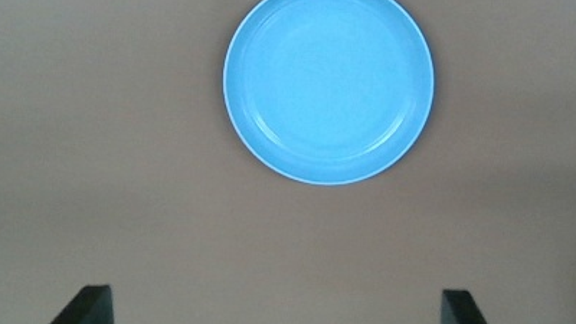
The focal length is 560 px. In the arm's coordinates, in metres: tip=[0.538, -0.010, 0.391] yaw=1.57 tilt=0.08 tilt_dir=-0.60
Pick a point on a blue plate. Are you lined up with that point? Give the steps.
Blue plate: pixel (330, 68)
Where the gripper would land: (322, 89)
Offset right in the picture: about 0.009 m
Offset up in the picture: about 0.021 m
Picture right, in the arm's axes = (cos(yaw), sin(yaw)) = (cos(1.57), sin(1.57)) = (0.001, 1.000)
Picture up, in the arm's axes = (-sin(yaw), cos(yaw)) = (-1.000, 0.001)
Move = offset right * picture right + offset up * picture up = 0.009 * (0.001, 1.000) + 0.021 * (-1.000, 0.001) = (-0.021, 0.009) m
Target = tip + move = (0.538, -0.010) + (-0.021, 0.009) = (0.517, -0.001) m
Distance to move = sqrt((-0.021)^2 + 0.009^2) = 0.023 m
Lined up (within 0.02 m)? 0.023 >= 0.02, so no
